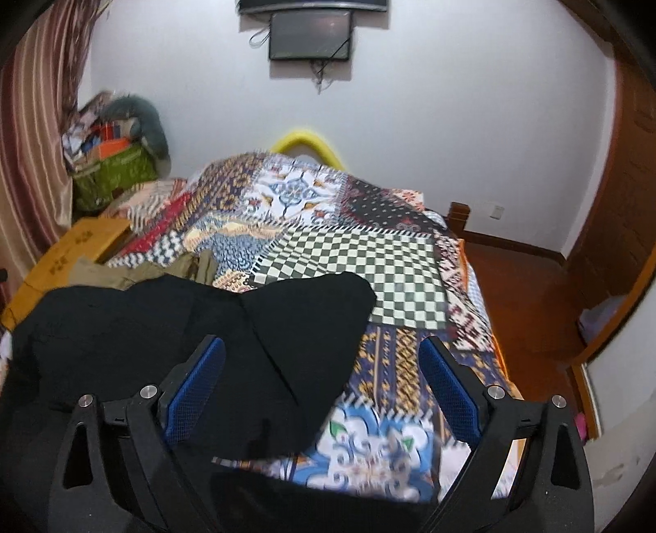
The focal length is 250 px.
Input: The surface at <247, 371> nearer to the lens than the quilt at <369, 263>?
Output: yep
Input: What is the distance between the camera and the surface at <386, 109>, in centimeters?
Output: Approximately 107.2 centimeters.
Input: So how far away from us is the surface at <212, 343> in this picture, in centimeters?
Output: The depth is 9.8 centimeters.
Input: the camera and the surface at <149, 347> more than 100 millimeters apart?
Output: yep
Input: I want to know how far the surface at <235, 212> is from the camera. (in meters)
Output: That's 0.485 meters.
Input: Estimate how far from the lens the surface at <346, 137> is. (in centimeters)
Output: Close to 120.8 centimeters.
